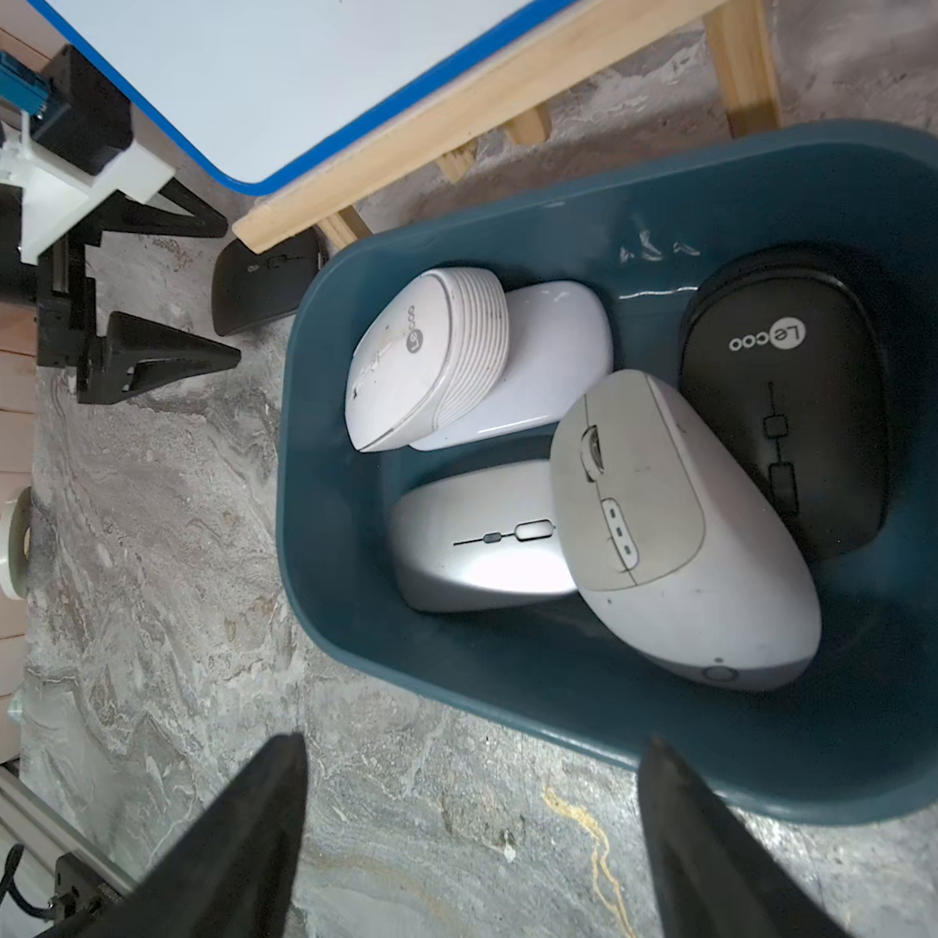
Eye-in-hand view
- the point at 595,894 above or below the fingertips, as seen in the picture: below
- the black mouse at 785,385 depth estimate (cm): 16.9
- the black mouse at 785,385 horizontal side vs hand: right
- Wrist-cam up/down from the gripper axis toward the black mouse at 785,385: up
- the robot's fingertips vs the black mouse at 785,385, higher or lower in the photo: lower
